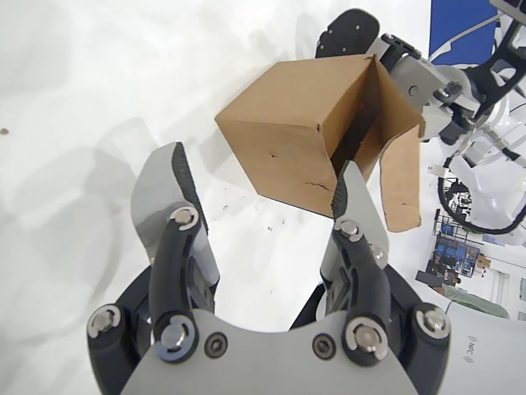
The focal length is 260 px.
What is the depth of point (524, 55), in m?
0.196
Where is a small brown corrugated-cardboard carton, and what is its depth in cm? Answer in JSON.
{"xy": [302, 120], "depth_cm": 13.4}
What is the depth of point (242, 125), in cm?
16.0
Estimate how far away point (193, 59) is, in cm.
15.2
